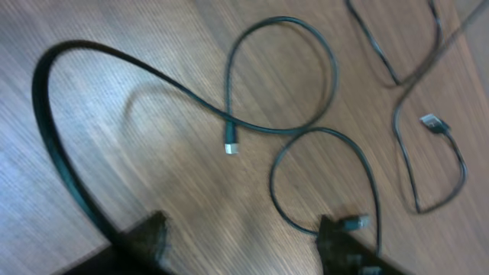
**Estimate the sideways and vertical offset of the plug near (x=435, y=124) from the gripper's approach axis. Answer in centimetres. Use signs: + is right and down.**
20.9, 3.3

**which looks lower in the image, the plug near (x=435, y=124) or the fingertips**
the fingertips

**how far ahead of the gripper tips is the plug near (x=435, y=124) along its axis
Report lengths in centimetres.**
17.7

